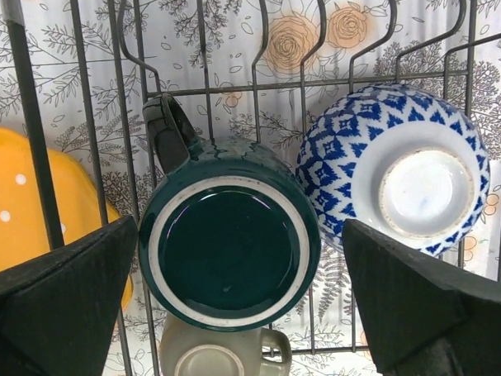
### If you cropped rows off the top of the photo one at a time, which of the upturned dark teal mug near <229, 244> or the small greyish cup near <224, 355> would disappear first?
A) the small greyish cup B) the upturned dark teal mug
B

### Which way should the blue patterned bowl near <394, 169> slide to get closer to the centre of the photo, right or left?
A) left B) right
A

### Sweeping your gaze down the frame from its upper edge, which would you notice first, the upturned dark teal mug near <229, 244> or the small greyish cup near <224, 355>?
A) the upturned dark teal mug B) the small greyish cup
A

